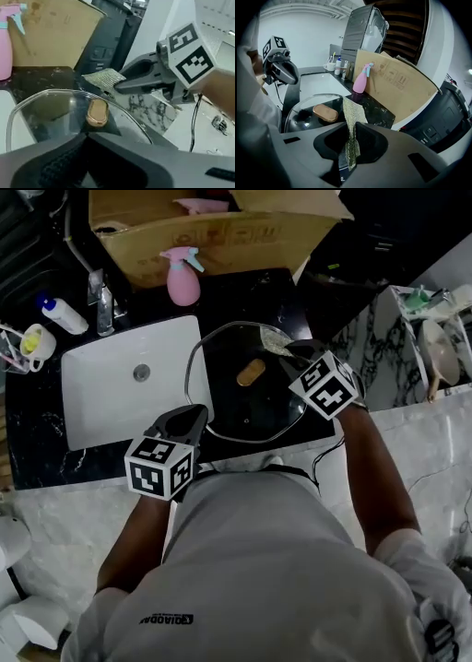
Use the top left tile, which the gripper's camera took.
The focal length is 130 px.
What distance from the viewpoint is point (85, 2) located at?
0.38 meters

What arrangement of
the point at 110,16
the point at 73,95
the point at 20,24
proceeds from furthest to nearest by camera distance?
the point at 110,16, the point at 73,95, the point at 20,24

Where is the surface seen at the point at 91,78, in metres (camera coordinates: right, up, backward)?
(-0.054, 0.031, -0.277)

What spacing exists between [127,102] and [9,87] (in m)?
0.74

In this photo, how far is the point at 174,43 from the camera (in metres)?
0.23

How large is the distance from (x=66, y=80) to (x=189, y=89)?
0.36 m

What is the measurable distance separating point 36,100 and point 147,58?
0.28m

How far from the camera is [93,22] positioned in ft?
1.57

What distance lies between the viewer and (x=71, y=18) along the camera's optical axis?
39.0cm

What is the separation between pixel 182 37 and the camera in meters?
0.22

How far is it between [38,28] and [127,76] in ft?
0.99

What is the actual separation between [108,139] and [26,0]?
0.38 metres

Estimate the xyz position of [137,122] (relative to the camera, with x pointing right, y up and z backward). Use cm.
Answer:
(5.6, -7.9, -38.7)

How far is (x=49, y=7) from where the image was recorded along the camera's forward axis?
0.30 meters

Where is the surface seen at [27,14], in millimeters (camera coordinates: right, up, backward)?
(-240, 217, -269)

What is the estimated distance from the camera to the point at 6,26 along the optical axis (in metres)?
0.22

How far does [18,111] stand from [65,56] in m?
0.34

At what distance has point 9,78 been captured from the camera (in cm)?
29.3

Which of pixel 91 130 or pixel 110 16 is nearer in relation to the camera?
pixel 91 130

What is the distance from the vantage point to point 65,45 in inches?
17.87

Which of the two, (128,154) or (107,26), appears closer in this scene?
(128,154)

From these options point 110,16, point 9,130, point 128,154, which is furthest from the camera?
point 110,16

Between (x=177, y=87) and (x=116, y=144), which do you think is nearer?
(x=116, y=144)
